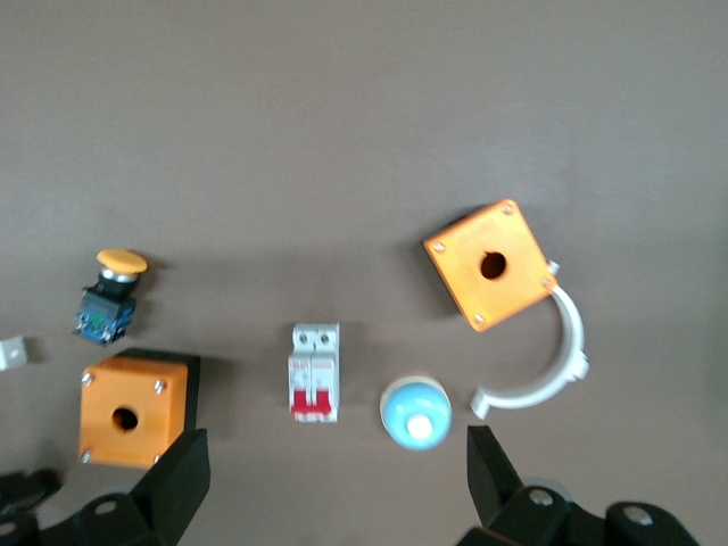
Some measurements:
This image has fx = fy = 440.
The distance from the camera to the surface at [607, 171] is 38.1 centimeters.
From the lens, the surface at [338, 54] is about 37.3 centimeters away.
The distance separating the surface at [338, 54] and the surface at [607, 171] is roughly 25.4 centimeters.
The picture puts the surface at [576, 402] at a depth of 40.7 centimeters.
